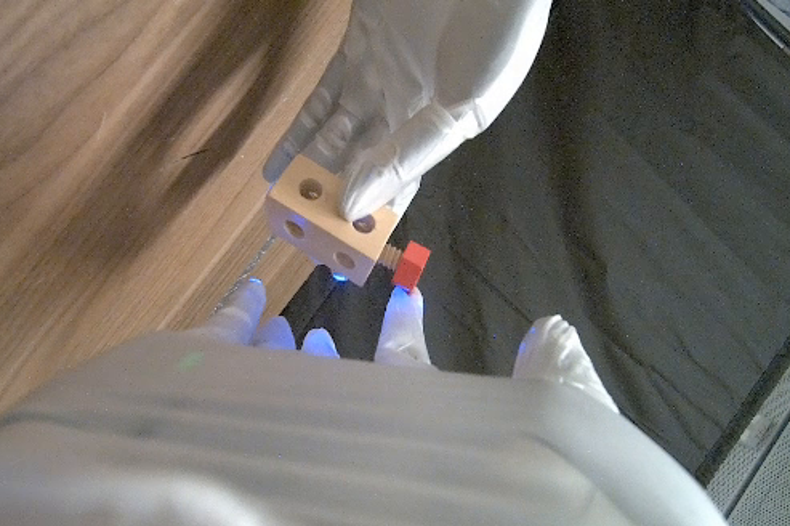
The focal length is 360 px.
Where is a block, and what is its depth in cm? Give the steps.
Position in the image: (330, 212)
Edge pixels: (273, 187), (381, 253)
Size in pixels = sqrt((381 - 273)^2 + (253 - 187)^2) = 127 px
Actual size ≈ 6.3 cm
Distance = focal length * actual size / size in pixels = 360 * 6.3 / 127 = 17.9 cm
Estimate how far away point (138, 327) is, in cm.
31.6
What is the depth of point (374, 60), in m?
0.21
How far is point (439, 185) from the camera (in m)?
0.72
